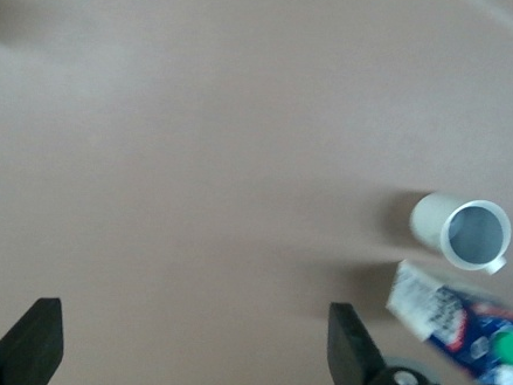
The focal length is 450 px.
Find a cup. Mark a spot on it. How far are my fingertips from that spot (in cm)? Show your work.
Where the fingertips would meet: pixel (196, 327), depth ~ 16.4 cm
Cup: pixel (469, 229), depth ~ 62.9 cm
Forward = object depth - fingertip depth = 62.9 - 16.4 = 46.5 cm
Right of the fingertips ~ 35.2 cm
Down from the fingertips ~ 4.1 cm
Total distance = sqrt(forward**2 + right**2 + down**2) = sqrt(46.5**2 + 35.2**2 + 4.1**2) = 58.5 cm
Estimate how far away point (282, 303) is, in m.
0.645
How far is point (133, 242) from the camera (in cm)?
63.2
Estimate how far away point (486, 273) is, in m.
0.651
